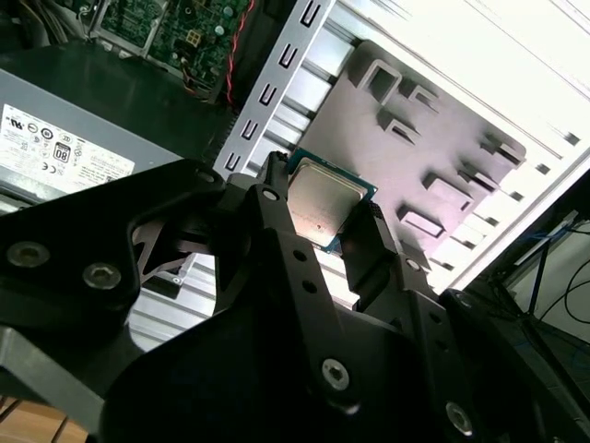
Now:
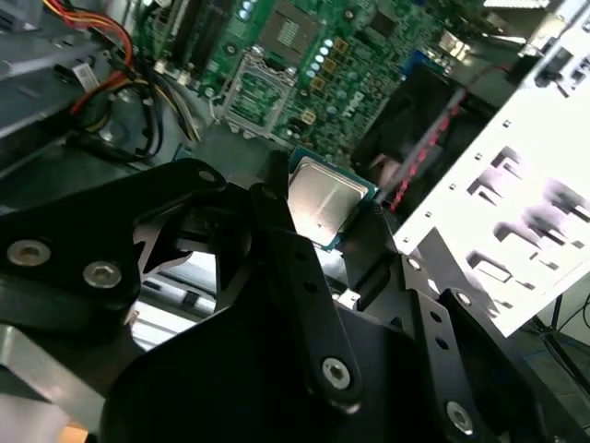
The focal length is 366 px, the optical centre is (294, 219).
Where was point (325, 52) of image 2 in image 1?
out of view
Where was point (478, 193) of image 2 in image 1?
[393, 129]
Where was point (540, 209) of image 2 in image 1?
[467, 152]
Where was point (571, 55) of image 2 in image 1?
out of view
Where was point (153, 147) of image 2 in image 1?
hidden
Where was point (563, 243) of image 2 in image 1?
[493, 189]
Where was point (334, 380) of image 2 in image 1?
on the gripper
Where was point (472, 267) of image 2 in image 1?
[400, 219]
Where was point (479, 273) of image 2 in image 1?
[410, 227]
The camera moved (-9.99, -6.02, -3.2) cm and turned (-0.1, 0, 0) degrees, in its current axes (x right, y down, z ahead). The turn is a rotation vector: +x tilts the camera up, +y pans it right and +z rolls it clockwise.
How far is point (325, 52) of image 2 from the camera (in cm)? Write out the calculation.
Match in image 1: out of view, so can't triangulate
Estimated depth ≈ 31.5 cm
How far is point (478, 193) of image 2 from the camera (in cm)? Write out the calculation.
Match in image 1: (393, 129)
Lens distortion: small
With the camera's turn undone = (393, 129) rotated by (0.1, 0, 0) degrees = (393, 128)
Shift in x = 393 − 478 = -85 px
Pixels from centre = 393 − 294 = 99 px
Depth = (focal length × move right − pixels from centre × move ahead) ÷ shift = (366 × (-9.99) − 99 × (-3.2)) ÷ (-85) = (-3656.34 − (-316.8)) ÷ (-85) = -3339.54 ÷ (-85) = 39.3 cm
